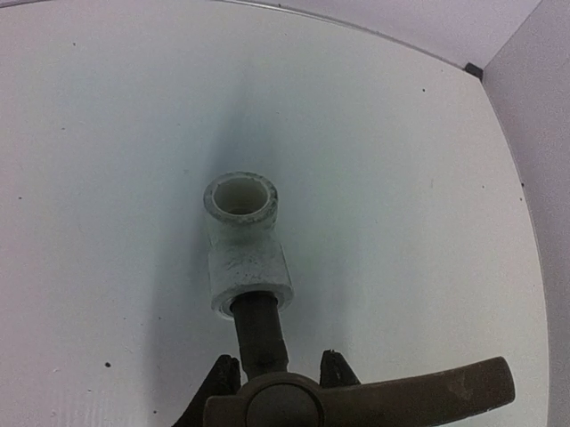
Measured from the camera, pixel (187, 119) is 20 centimeters away.
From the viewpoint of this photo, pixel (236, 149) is 20 centimeters away.
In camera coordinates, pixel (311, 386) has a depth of 7 centimeters.
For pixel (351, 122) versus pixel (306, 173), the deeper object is pixel (351, 122).
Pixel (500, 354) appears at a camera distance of 17 centimeters.
